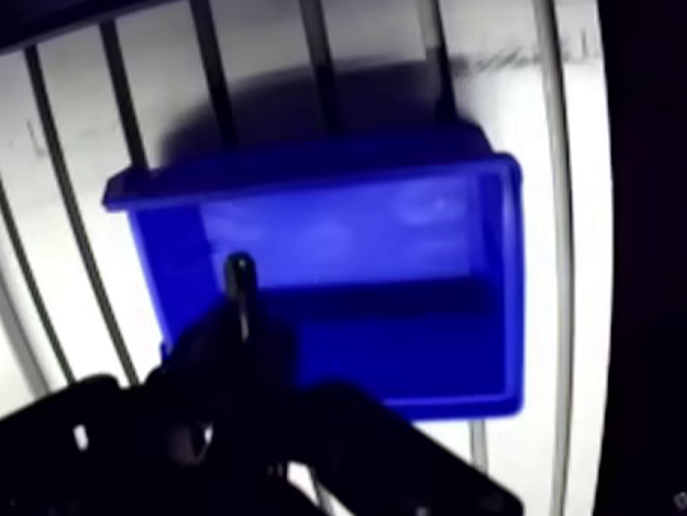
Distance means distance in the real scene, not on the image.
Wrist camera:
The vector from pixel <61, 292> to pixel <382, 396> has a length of 20 cm.
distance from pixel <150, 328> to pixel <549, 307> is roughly 21 cm
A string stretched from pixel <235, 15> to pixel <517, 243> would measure 16 cm.
